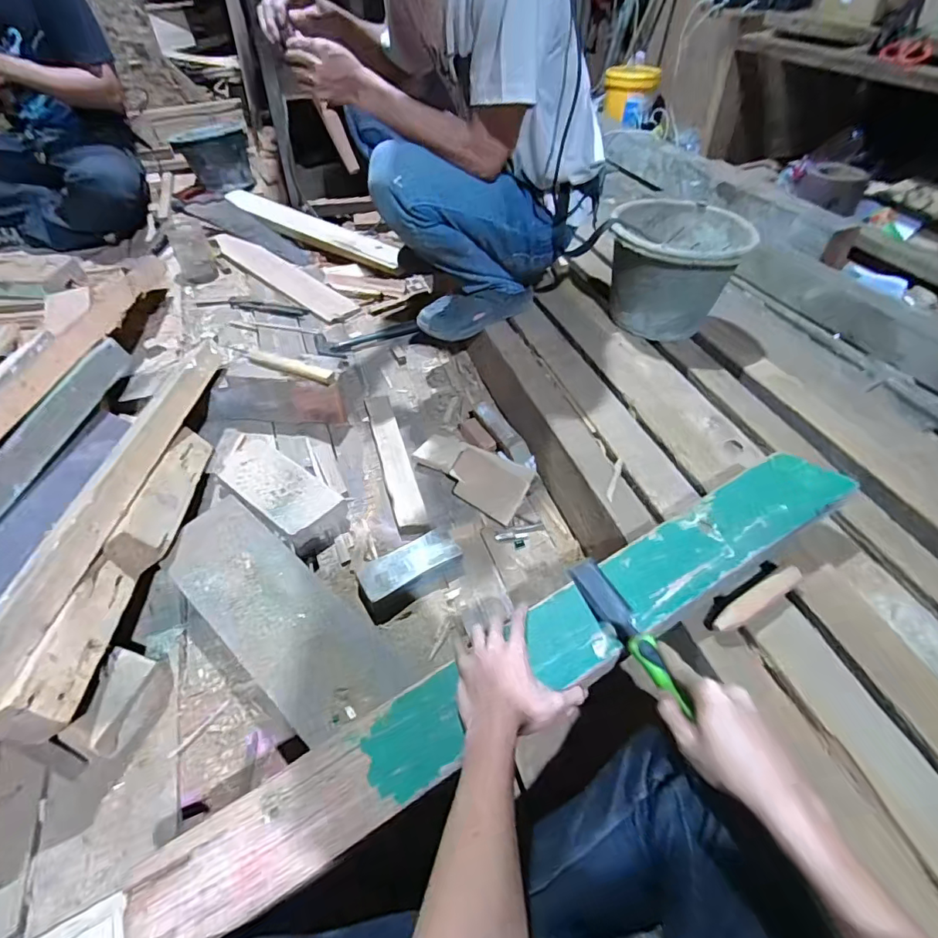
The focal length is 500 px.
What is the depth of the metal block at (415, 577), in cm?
81.3
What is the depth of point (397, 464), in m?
0.984
